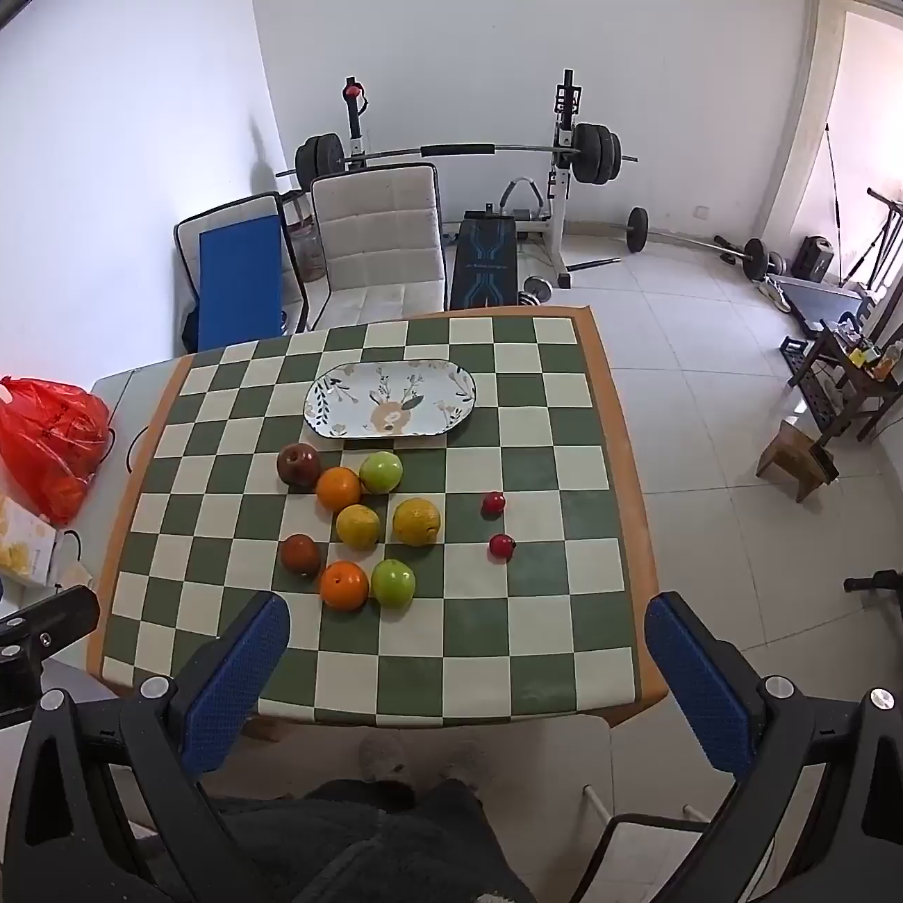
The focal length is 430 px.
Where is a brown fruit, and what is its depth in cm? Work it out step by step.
Position in the image: (297, 462)
Opposite edges: (295, 485), (303, 443)
Apparent span = sqrt((303 - 295)^2 + (485 - 443)^2) = 43 px
Physical span: about 6.1 cm
Distance = focal length * physical span / apparent span = 430 * 6.1 / 43 = 61.0 cm
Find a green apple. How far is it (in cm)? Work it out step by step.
Position in the image: (394, 581)
Opposite edges: (393, 559), (393, 607)
Apparent span = 607 - 559 = 48 px
Physical span: about 5.9 cm
Distance = focal length * physical span / apparent span = 430 * 5.9 / 48 = 52.9 cm
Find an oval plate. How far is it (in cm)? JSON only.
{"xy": [371, 399], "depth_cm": 68.8}
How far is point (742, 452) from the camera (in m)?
1.486
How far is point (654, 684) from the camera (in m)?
0.452
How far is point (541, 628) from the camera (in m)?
0.502
